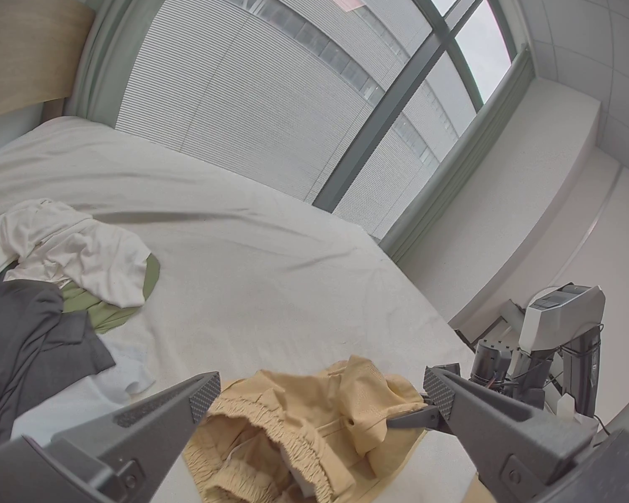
Q1. Camera-to-surface at (277, 163) range?
A1. approx. 4.2 feet

Q2. what is distance of the surface at (368, 210) to the camera
A2. approx. 5.6 feet

Q3. Which is nearer in depth, the surface at (302, 246) or the surface at (442, 220)?
A3. the surface at (302, 246)

Q4. If you measured straight from the surface at (302, 246) to the surface at (500, 286) with a ruler, what would you get?
A4. approx. 7.3 feet

